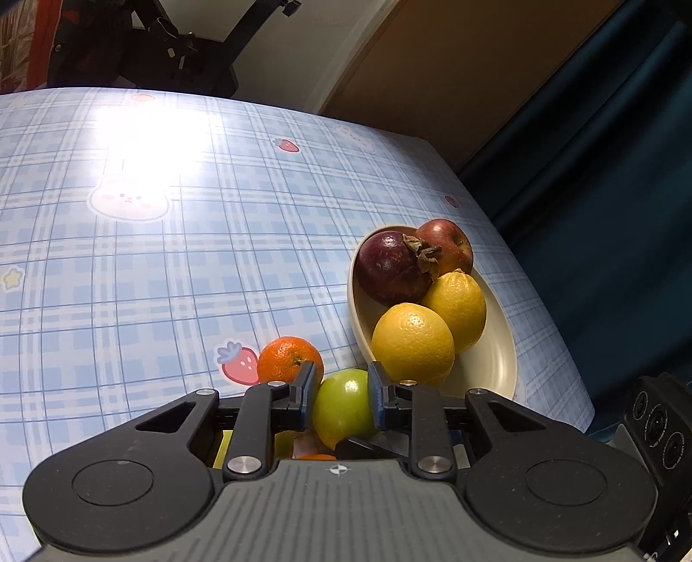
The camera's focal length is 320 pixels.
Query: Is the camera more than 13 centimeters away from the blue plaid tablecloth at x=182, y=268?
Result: yes
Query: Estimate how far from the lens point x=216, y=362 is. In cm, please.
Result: 15.9
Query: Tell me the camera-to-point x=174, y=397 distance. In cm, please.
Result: 13.7
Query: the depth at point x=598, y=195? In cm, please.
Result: 40.0
